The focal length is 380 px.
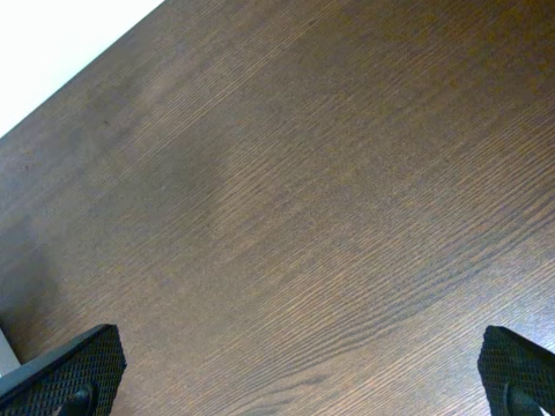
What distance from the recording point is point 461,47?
32.9 centimetres

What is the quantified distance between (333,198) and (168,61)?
0.236m

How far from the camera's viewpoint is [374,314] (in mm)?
316

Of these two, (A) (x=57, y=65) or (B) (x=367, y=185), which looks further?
(A) (x=57, y=65)

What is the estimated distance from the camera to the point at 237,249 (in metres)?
0.358

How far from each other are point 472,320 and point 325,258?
0.130 m

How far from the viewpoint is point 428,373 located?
0.978 feet

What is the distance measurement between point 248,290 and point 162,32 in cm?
29.6

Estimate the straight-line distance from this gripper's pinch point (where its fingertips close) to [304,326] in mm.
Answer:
247

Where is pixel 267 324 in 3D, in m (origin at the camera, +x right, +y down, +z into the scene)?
(-0.008, 0.105, 0.340)

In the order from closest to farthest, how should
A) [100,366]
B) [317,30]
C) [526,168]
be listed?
[100,366]
[526,168]
[317,30]

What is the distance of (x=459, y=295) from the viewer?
0.985 ft

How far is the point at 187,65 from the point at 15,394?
1.274 feet

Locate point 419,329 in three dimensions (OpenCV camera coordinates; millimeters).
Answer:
(118, 101, 305)

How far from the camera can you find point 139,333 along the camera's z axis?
37.2 cm

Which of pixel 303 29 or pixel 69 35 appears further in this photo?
pixel 69 35

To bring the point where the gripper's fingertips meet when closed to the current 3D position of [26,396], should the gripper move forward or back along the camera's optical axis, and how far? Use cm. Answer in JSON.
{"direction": "back", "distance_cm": 2.9}

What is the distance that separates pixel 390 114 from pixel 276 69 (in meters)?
0.122

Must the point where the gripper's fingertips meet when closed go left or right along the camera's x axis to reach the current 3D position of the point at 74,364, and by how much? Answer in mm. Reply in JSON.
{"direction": "left", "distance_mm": 46}

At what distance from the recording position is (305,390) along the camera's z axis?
0.322 m

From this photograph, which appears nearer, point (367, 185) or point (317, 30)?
point (367, 185)

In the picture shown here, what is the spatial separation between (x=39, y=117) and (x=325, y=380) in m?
0.424

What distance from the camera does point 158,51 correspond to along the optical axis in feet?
1.363

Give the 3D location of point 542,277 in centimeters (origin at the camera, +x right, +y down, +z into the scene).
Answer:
(21.1, 5.6, 28.5)

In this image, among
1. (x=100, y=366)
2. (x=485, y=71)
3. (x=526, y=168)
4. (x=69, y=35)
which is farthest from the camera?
(x=69, y=35)

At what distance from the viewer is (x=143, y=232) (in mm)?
387

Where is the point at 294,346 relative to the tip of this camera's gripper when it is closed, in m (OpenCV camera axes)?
(0.010, 0.087, 0.236)
